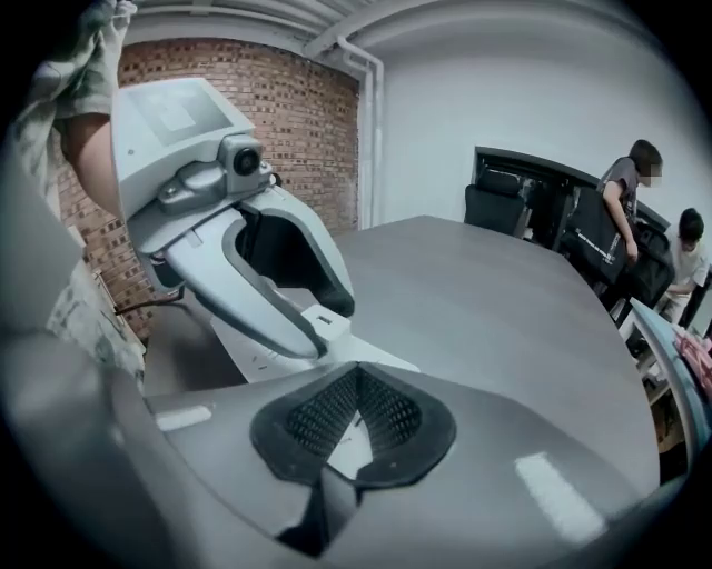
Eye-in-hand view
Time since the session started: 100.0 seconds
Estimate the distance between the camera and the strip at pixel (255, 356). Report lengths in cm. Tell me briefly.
Roughly 11.8 cm from the viewpoint.
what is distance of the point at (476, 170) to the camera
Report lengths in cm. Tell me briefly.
104.8 cm, roughly.
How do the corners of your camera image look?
Black, cut off by the fisheye lens
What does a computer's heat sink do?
A heat sink draws heat away from a component, such as the processor, so it doesn't overheat.
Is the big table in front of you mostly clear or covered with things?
The big table is mostly clear.
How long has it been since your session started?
It has been 100.0 seconds since the session started.
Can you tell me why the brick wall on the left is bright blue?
The brick wall isn't blue; its bricks are reddish-brown.
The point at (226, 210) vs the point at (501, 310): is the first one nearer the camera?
yes
